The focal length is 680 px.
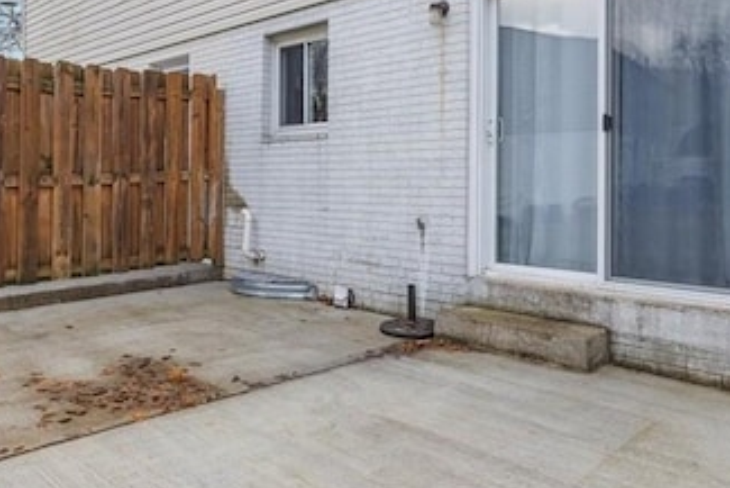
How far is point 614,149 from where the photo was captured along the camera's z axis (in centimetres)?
423

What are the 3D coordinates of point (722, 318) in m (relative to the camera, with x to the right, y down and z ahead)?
(1.97, 0.40, 3.82)

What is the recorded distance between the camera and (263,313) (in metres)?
5.77

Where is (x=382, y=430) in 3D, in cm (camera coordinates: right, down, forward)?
(8, 84, 320)

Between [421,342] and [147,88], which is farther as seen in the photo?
[147,88]

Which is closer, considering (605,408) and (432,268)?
(605,408)

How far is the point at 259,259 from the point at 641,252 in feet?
13.2

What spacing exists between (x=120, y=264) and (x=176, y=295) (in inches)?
30.9

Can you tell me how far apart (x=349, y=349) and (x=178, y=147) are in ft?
11.9

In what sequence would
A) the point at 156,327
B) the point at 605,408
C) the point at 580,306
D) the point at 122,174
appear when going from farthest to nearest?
1. the point at 122,174
2. the point at 156,327
3. the point at 580,306
4. the point at 605,408

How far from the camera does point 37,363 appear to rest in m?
4.29

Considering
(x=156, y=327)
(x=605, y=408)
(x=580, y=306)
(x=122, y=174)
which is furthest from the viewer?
(x=122, y=174)

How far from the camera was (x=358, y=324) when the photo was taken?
5394mm

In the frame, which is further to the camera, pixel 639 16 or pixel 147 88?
pixel 147 88

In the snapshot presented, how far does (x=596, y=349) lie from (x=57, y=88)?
5165mm

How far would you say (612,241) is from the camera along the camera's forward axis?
430 centimetres

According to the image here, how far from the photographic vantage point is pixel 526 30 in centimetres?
480

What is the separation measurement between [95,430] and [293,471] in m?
1.02

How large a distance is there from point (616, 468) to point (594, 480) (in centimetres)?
16

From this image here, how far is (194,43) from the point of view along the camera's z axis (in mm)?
7824

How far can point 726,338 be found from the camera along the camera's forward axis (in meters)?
3.81

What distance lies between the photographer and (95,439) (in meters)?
3.06

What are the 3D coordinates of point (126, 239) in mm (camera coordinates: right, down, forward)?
(-2396, -61, 6887)
